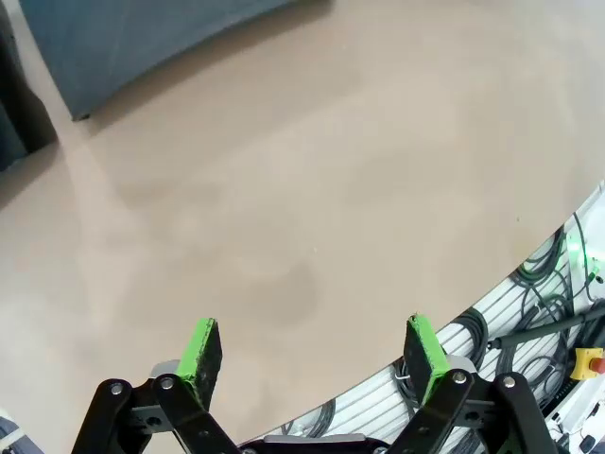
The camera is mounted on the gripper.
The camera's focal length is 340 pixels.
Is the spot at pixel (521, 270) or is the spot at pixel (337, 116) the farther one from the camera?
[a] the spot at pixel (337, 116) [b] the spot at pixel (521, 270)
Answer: [b]
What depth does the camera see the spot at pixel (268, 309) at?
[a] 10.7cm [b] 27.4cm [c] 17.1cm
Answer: [b]
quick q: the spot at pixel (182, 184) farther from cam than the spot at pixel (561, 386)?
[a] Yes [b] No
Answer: [b]
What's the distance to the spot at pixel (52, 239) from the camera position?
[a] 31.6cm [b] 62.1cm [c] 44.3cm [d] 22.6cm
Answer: [d]
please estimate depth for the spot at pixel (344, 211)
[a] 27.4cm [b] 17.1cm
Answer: [a]
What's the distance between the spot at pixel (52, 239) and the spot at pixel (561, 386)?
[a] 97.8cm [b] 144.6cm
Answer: [a]
